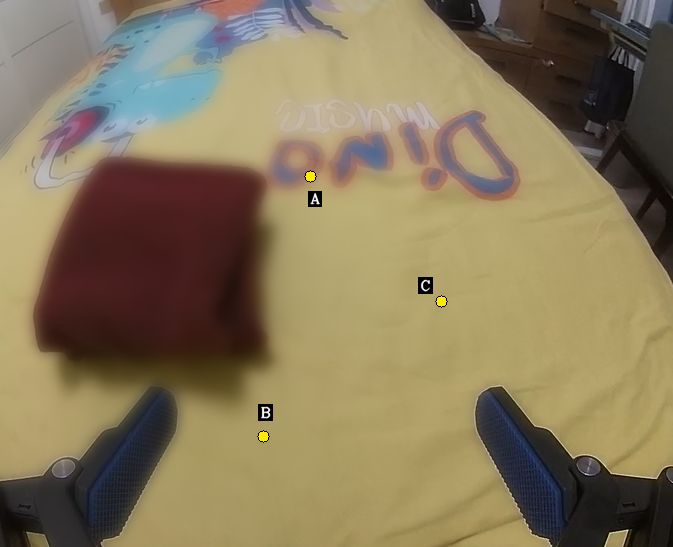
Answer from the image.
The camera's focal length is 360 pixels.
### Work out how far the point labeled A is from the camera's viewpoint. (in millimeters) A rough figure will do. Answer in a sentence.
From where the picture was taken, the point labeled A is about 453 millimetres away.

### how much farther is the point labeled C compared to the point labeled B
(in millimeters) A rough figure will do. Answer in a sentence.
The front-to-back separation from the point labeled B back to the point labeled C is 72 millimetres.

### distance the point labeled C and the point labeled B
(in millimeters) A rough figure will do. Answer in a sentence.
The straight-line distance between the point labeled C and the point labeled B is 207 millimetres.

